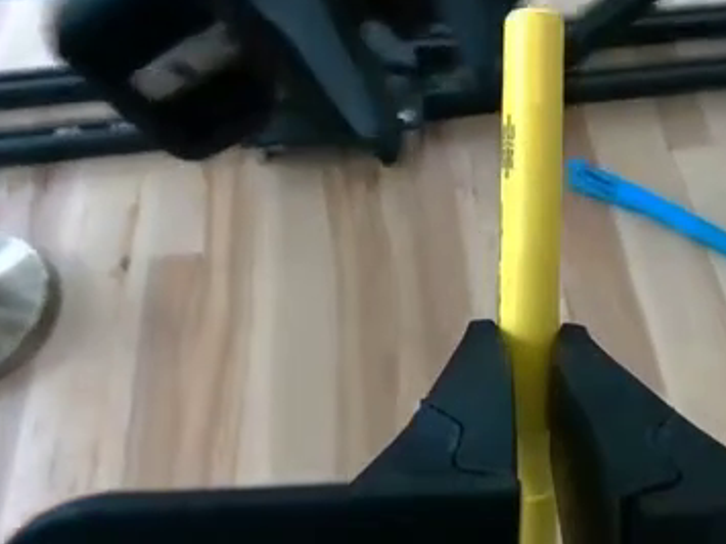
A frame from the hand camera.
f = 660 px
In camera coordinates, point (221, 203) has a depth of 462 mm.
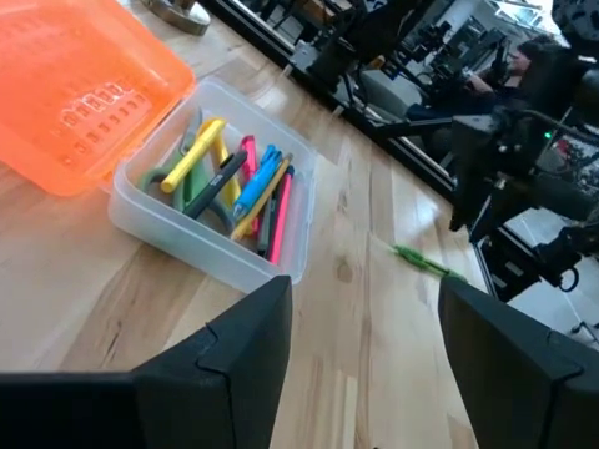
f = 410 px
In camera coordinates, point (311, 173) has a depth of 406 mm.
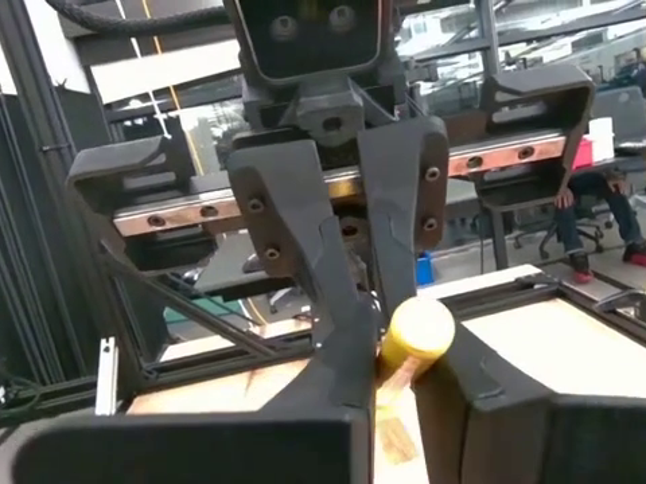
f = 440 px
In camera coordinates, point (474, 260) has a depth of 3320 mm.
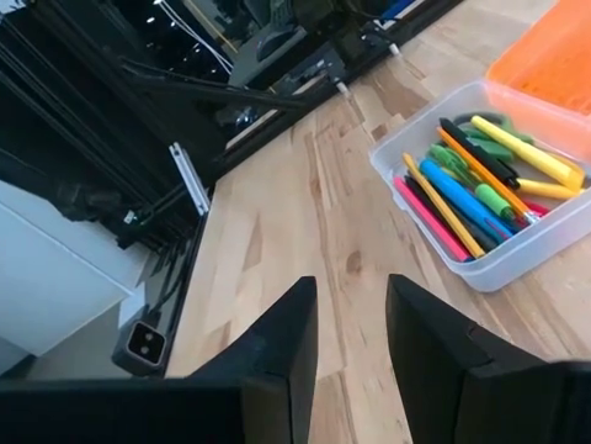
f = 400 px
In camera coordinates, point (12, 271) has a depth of 3035 mm.
